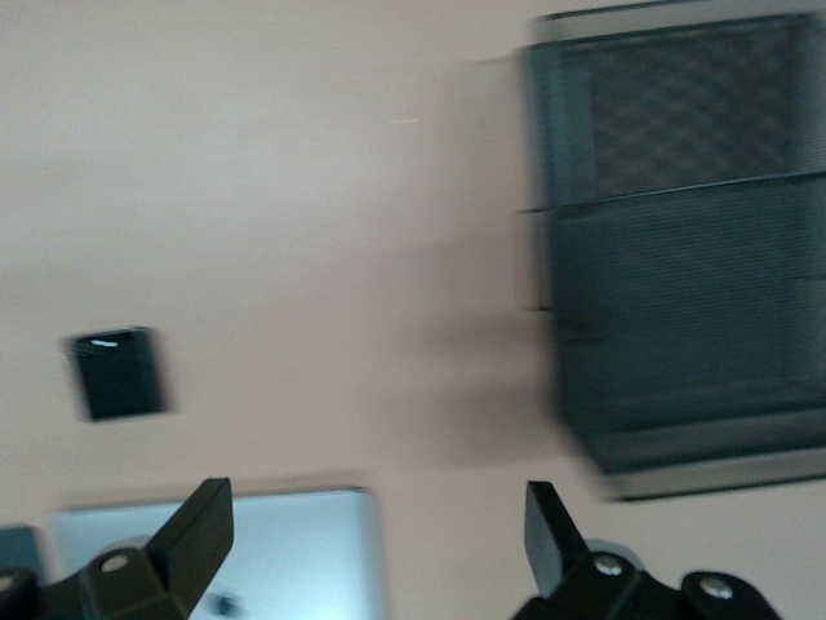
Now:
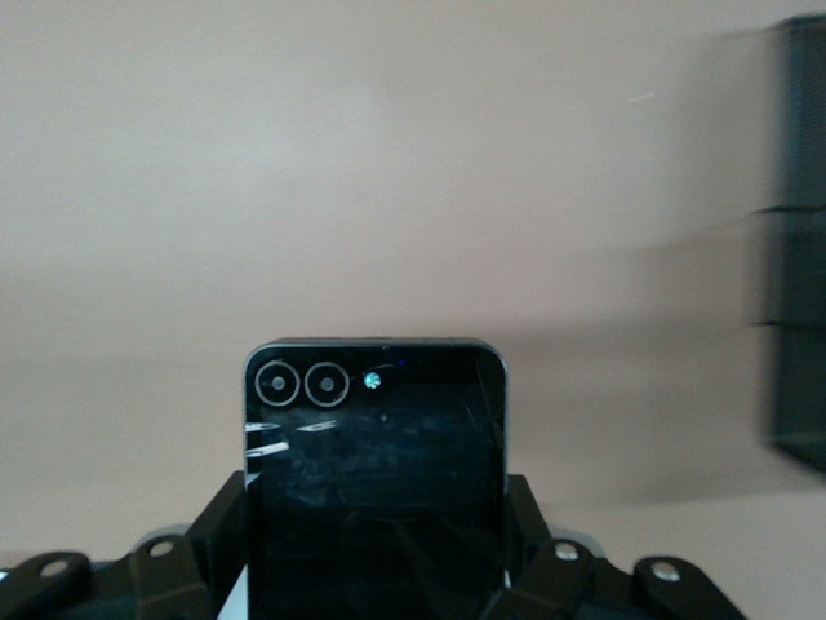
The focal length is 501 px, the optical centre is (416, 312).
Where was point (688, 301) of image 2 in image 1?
[467, 293]
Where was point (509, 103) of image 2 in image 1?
[292, 134]
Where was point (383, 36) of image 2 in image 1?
[182, 85]
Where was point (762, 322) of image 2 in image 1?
[536, 308]
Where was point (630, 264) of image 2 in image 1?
[412, 263]
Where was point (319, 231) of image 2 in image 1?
[146, 250]
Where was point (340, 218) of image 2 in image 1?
[162, 238]
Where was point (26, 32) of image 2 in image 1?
out of view
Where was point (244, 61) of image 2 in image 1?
[69, 113]
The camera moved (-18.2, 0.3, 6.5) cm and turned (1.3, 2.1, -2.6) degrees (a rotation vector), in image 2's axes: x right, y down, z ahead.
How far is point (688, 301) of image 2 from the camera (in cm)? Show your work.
Match in image 1: (467, 293)
Lens distortion: small
With the camera's turn undone = (467, 293) rotated by (-1.3, -2.1, 2.6) degrees = (449, 306)
Parallax in x = 449 - 688 = -239 px
Pixels from centre = 449 - 416 = 33 px
Depth = (focal length * move right - pixels from centre * move ahead) / parallax = (501 * (-18.2) - 33 * 6.5) / (-239) = (-9118.2 - 214.5) / (-239) = -9332.7 / (-239) = 39.0 cm
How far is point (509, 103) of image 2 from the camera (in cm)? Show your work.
Match in image 1: (292, 134)
Lens distortion: small
With the camera's turn undone = (292, 134) rotated by (-1.3, -2.1, 2.6) degrees = (281, 139)
Parallax in x = 281 - 509 = -228 px
Pixels from centre = 281 - 416 = -135 px
Depth = (focal length * move right - pixels from centre * move ahead) / parallax = (501 * (-18.2) - (-135) * 6.5) / (-228) = (-9118.2 - (-877.5)) / (-228) = -8240.7 / (-228) = 36.1 cm
